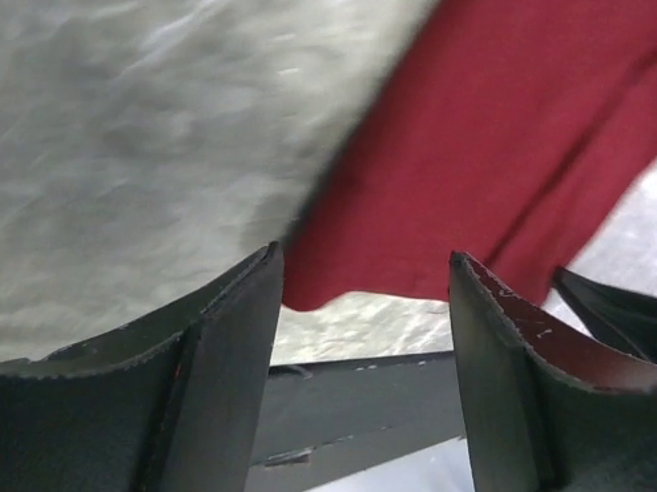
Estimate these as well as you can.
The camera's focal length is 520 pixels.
The left-right offset of the red cloth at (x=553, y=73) with respect to the end effector is 8.1cm to the right.
The red cloth lies ahead of the gripper tips, along the gripper axis, by 11.3cm.
